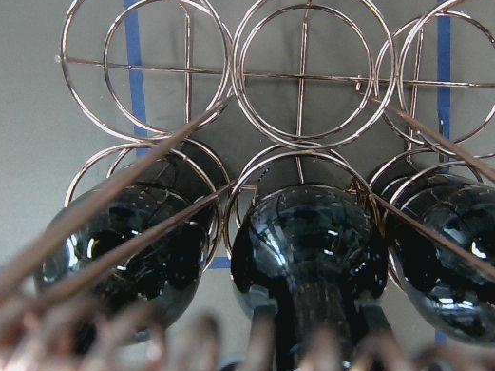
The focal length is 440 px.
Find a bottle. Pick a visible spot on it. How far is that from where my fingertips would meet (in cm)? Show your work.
Where the fingertips would meet: pixel (316, 329), depth ≈ 16.0 cm
Bottle: pixel (280, 244), depth ≈ 18.3 cm
Forward = object depth - fingertip depth = 18.3 - 16.0 = 2.3 cm
Right of the fingertips ≈ -1.3 cm
Down from the fingertips ≈ -2.7 cm
Distance = √(forward² + right² + down²) = √(2.3² + (-1.3)² + (-2.7)²) = 3.8 cm
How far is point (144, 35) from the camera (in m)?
0.335
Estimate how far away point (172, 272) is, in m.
0.183
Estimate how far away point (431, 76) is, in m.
0.341
